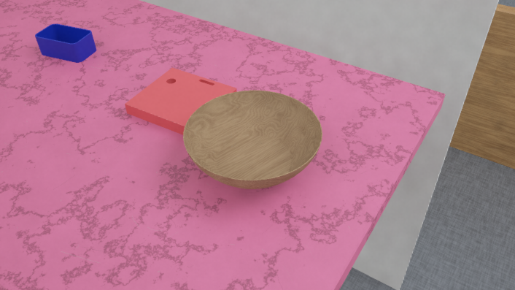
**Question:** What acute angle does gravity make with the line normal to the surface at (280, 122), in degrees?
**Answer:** 49 deg

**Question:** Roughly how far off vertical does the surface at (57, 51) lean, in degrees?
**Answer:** 0 deg

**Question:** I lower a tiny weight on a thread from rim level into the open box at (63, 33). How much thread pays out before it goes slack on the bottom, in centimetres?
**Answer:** 3.3cm

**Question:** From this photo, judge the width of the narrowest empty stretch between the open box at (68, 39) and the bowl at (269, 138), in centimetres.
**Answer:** 29.8cm

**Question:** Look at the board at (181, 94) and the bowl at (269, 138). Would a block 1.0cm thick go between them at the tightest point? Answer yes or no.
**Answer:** yes

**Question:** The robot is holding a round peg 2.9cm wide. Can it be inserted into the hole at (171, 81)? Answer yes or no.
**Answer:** no

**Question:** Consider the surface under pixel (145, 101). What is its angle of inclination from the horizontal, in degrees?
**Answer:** 0 deg

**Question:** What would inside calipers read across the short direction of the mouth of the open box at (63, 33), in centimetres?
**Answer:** 4.7cm

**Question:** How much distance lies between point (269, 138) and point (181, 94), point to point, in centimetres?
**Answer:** 15.1cm

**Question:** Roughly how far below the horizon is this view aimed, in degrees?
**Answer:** 42 deg

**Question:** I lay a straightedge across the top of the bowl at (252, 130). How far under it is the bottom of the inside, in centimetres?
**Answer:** 4.9cm

